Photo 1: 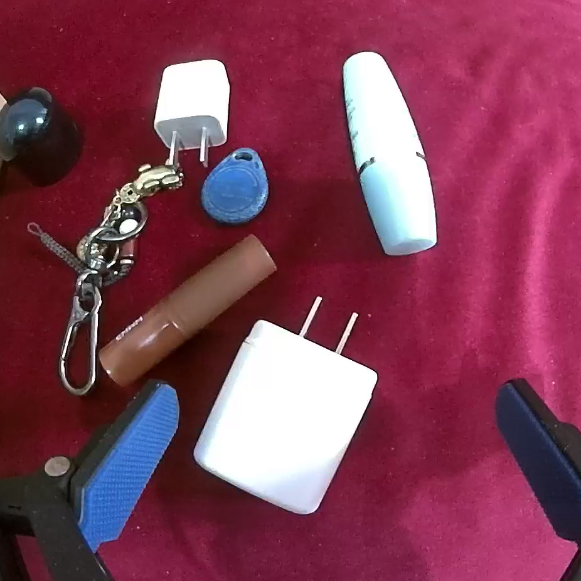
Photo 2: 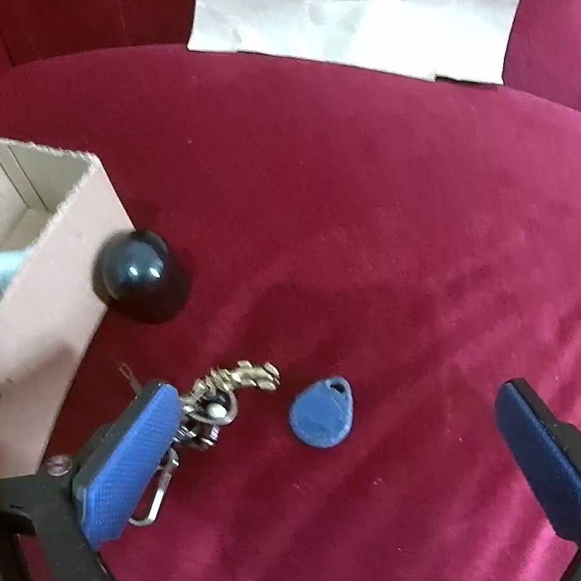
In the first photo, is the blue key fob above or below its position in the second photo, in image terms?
above

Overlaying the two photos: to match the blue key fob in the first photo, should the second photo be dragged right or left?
left

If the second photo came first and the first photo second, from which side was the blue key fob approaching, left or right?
right

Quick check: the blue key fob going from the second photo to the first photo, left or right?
left

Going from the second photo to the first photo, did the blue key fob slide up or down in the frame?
up

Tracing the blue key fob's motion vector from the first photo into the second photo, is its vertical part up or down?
down

